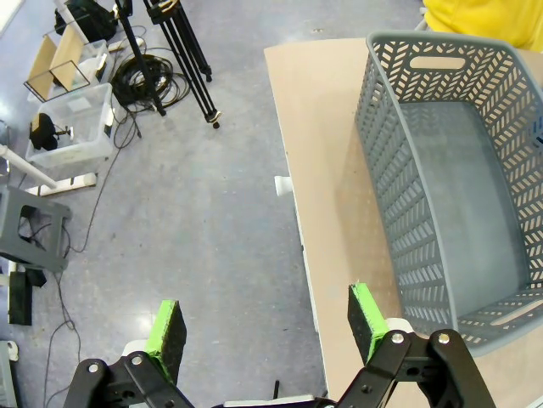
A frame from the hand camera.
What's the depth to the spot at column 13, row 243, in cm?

I'd estimate 92.1 cm.

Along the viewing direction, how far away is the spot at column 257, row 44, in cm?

Estimated at 154.7 cm.

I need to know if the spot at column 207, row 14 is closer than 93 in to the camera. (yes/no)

Yes

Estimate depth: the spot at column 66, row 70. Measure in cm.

Close to 128.4 cm.

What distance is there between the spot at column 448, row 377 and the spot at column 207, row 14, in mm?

Around 2100 mm.

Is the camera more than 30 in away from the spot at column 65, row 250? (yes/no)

Yes

